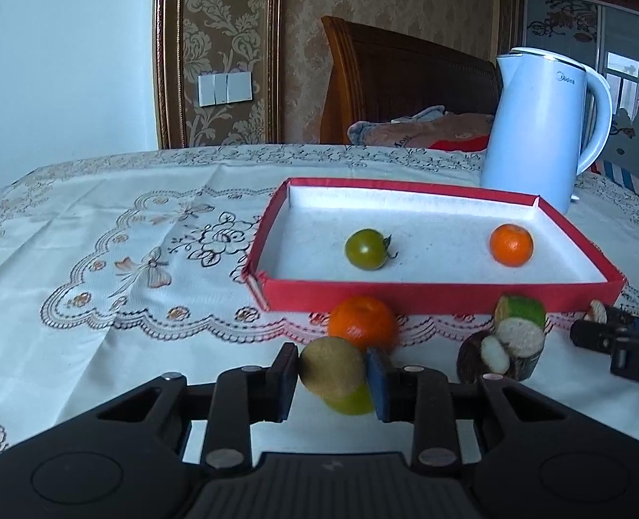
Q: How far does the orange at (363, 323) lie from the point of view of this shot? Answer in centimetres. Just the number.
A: 21.0
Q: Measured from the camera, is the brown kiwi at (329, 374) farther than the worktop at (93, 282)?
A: no
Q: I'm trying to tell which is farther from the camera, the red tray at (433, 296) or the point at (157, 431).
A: red tray at (433, 296)
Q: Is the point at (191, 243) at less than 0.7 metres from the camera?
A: yes
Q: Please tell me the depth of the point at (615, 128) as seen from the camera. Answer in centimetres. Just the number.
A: 244.9
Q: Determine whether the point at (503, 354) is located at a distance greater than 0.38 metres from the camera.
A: no
